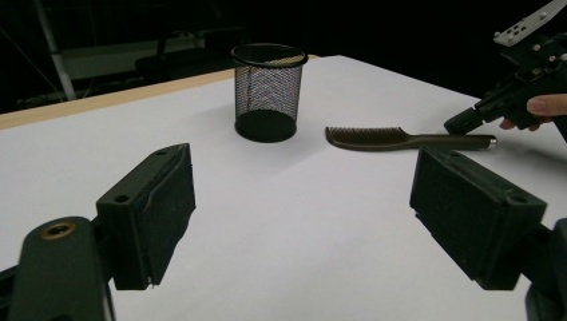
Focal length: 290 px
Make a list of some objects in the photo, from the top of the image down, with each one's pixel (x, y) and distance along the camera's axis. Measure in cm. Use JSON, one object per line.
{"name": "black mesh pen holder", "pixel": [268, 76], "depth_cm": 31.4}
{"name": "brown comb", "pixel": [351, 138], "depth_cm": 37.1}

